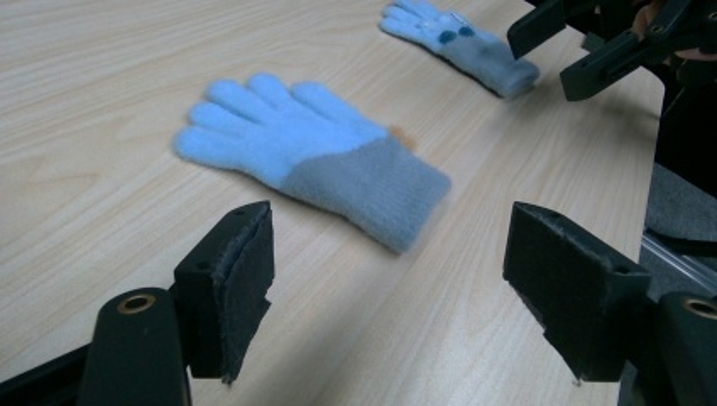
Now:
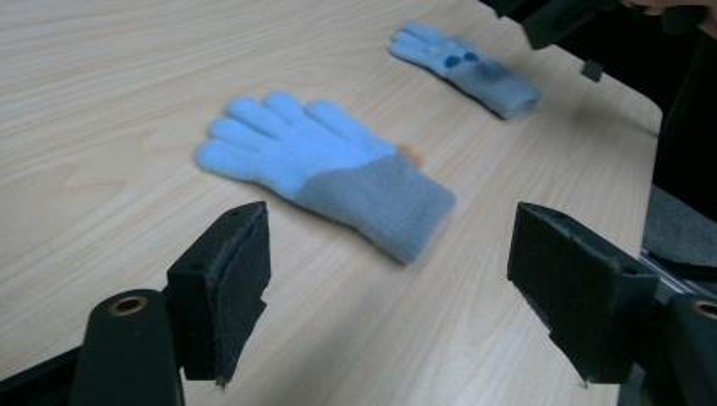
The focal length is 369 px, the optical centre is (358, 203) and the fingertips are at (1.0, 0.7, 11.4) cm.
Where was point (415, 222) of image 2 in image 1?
[408, 209]
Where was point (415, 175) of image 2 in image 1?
[408, 158]
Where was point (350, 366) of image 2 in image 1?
[342, 362]
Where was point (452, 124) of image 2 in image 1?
[447, 103]
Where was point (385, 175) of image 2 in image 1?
[376, 160]
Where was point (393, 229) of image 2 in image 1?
[385, 216]
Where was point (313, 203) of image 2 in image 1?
[300, 192]
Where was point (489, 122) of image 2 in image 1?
[486, 101]
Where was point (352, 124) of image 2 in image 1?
[341, 106]
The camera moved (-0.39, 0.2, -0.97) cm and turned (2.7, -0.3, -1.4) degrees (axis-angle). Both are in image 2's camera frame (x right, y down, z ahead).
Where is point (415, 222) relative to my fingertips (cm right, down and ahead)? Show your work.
In image 1: (408, 209)
Lens distortion: small
With the camera's turn undone = (408, 209) rotated by (-2.7, 0.3, 1.4) degrees = (410, 228)
Parallax in y = 228 − 222 = 6 px, too small to triangulate
Depth by eye ≈ 18.0 cm
Right of the camera = (x − centre x) × depth / focal length = (415 − 358) × 18.0 / 369 = 2.8 cm
Down from the camera = (y − centre y) × depth / focal length = (222 − 203) × 18.0 / 369 = 0.9 cm
From the fingertips = (right, down, depth) − fingertips = (2.8, 0.9, 18.0) − (1.0, 0.7, 11.4) = (1.8, 0.2, 6.6) cm
Between the fingers? no
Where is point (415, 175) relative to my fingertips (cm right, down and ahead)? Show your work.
In image 1: (408, 158)
Lens distortion: small
With the camera's turn undone = (408, 158) rotated by (-2.7, 0.3, 1.4) degrees = (411, 177)
Parallax in x = 411 − 415 = -4 px, too small to triangulate
Depth by eye ≈ 20.2 cm
Right of the camera = (x − centre x) × depth / focal length = (415 − 358) × 20.2 / 369 = 3.1 cm
Down from the camera = (y − centre y) × depth / focal length = (175 − 203) × 20.2 / 369 = -1.5 cm
From the fingertips = (right, down, depth) − fingertips = (3.1, -1.5, 20.2) − (1.0, 0.7, 11.4) = (2.1, -2.2, 8.8) cm
Between the fingers? no
